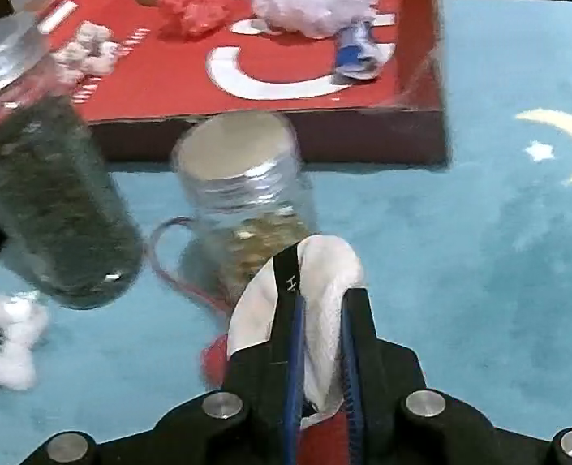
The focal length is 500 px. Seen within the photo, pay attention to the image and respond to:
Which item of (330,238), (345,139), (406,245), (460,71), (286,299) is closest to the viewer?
(286,299)

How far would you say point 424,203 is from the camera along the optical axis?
9.06 inches

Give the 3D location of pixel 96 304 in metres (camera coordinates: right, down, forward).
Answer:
(-0.089, 0.035, 0.223)

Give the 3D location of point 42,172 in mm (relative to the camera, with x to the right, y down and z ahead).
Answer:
(-93, -21, 174)

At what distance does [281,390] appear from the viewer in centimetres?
8.5

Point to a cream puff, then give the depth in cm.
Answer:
[322,302], 11.8 cm

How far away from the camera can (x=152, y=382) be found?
192 mm

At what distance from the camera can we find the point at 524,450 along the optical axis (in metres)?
0.068

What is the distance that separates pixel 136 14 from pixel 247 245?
0.400m

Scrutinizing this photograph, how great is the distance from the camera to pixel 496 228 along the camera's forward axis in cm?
21.1

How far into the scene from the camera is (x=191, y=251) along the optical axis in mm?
237

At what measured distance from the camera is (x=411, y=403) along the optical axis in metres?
0.078

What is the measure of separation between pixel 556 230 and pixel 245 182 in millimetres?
143

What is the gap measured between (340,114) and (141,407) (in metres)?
0.153

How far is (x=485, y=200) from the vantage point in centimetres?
22.4

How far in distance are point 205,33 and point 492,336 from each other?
1.097ft

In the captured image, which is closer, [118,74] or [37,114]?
[37,114]

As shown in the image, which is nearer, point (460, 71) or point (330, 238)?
point (330, 238)
